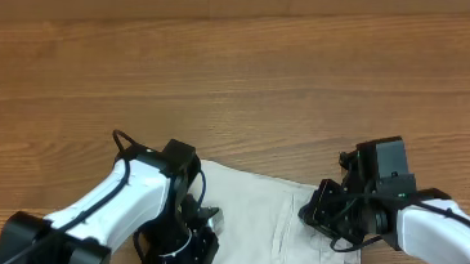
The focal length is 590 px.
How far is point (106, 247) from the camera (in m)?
0.497
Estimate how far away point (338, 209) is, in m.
0.825
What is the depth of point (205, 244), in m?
0.805
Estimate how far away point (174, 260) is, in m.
0.791
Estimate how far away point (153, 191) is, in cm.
63.0
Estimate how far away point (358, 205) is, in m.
0.795
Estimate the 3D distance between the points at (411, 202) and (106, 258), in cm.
36.9
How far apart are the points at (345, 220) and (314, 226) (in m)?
0.049
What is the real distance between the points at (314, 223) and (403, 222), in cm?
19.4
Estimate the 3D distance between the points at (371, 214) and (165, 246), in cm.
26.4
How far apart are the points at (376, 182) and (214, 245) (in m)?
0.229
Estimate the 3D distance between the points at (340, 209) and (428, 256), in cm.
21.5
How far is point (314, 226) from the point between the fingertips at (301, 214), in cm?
9.7
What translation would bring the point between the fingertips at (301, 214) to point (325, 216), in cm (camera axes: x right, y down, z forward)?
1.6, 0.4, -10.4
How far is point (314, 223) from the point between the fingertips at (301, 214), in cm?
10.6
